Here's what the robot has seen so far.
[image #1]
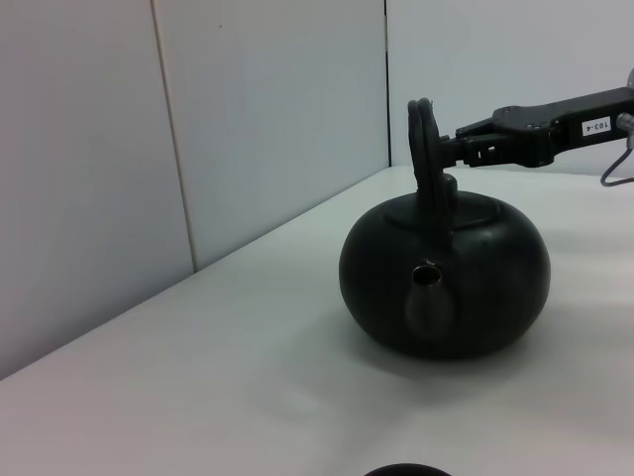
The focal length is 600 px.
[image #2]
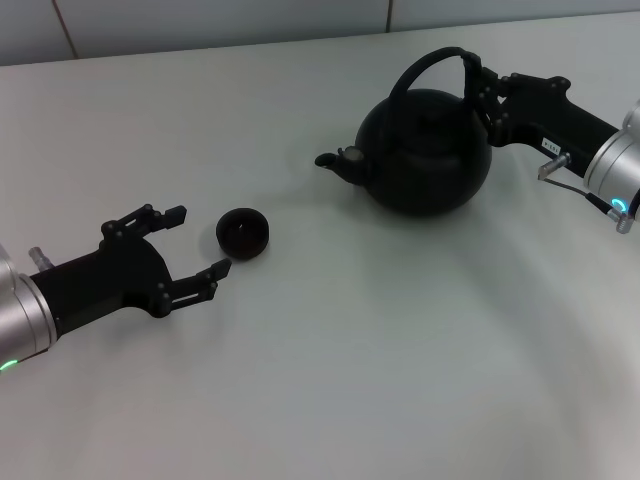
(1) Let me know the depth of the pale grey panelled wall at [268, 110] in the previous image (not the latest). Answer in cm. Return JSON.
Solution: {"estimate_cm": 60.2}
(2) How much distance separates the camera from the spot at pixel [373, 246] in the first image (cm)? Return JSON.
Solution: {"estimate_cm": 36.5}
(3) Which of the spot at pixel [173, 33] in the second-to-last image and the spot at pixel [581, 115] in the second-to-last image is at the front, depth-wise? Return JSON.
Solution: {"estimate": "spot at pixel [581, 115] in the second-to-last image"}
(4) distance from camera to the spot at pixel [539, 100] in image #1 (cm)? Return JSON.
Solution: {"estimate_cm": 71.5}
